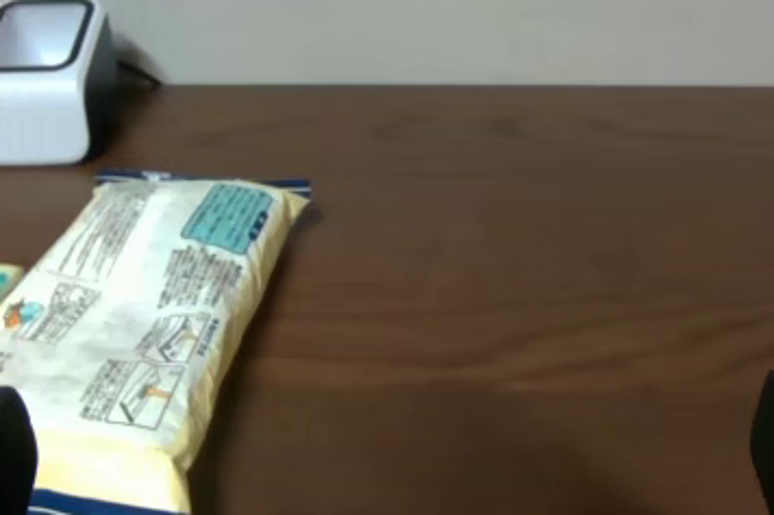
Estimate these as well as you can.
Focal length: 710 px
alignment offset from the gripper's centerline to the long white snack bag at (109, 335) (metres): 0.114 left and 0.105 down
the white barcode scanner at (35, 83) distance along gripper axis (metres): 0.378
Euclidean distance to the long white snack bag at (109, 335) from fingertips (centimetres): 22.9
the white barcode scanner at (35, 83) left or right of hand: left
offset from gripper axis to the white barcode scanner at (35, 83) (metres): 0.231 left and 0.057 down
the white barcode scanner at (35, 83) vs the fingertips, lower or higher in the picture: higher
